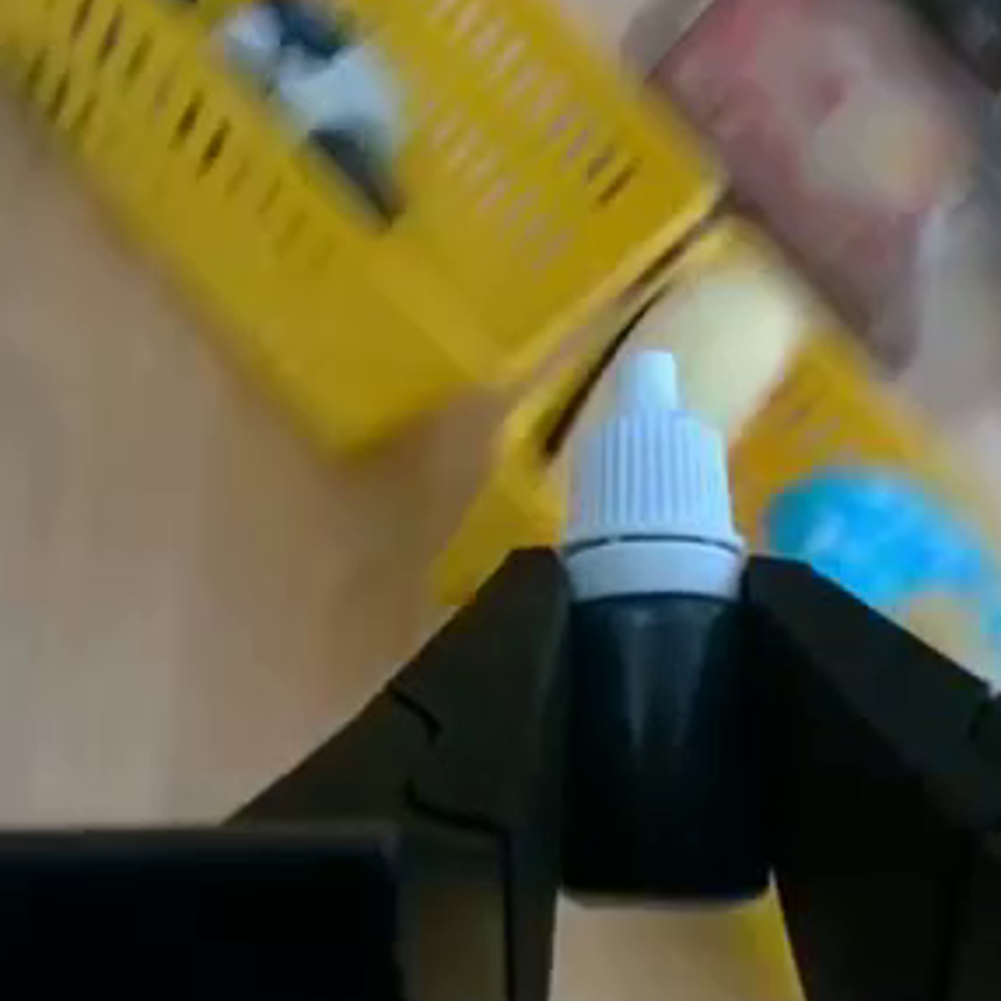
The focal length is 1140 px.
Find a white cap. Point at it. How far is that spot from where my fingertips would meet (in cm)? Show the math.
Where the fingertips would meet: at (646, 594), depth ≈ 10.9 cm
White cap: at (652, 540), depth ≈ 9.6 cm
Forward = object depth - fingertip depth = 9.6 - 10.9 = -1.3 cm
Right of the fingertips ≈ -0.1 cm
Down from the fingertips ≈ -0.7 cm
Distance = sqrt(forward^2 + right^2 + down^2) = sqrt((-1.3)^2 + (-0.1)^2 + (-0.7)^2) = 1.5 cm
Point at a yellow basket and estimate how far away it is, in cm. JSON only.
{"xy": [379, 320], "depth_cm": 20.1}
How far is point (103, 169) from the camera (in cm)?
23.1
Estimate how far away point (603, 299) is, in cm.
22.5
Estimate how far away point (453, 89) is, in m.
0.291
